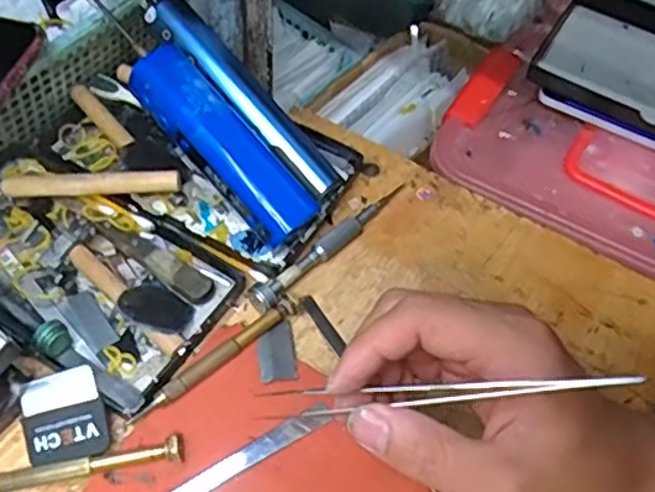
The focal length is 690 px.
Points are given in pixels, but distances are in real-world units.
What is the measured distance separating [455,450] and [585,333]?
16.8 cm

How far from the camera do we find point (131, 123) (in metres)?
0.44

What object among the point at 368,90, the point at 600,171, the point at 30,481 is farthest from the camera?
the point at 368,90

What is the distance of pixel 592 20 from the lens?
54.6cm

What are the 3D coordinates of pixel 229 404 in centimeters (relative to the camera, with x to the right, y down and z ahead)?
(-4.9, 7.9, 34.6)

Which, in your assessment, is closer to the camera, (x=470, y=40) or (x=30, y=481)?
(x=30, y=481)

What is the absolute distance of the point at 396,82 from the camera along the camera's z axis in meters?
0.62

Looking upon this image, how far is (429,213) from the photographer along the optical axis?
0.43 m

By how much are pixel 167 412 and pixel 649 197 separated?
35.6cm

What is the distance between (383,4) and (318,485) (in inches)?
21.39

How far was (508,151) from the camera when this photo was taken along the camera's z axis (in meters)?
0.51

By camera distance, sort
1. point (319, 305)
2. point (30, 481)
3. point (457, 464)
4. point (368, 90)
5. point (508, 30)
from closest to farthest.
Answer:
point (457, 464) → point (30, 481) → point (319, 305) → point (368, 90) → point (508, 30)

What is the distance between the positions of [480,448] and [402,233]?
18.6 cm

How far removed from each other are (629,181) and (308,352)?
275 millimetres

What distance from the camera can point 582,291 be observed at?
15.85 inches

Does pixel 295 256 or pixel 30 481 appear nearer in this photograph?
pixel 30 481

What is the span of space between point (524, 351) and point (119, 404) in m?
0.19

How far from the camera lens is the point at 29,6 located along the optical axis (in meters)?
0.43

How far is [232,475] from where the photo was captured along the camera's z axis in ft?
1.07

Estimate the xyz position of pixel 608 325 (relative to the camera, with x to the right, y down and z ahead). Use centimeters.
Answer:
(15.8, 4.5, 39.1)

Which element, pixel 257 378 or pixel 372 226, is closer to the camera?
pixel 257 378

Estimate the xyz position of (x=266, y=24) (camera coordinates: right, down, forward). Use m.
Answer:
(-0.037, -0.135, 0.423)

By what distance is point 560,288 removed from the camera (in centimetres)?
40.4
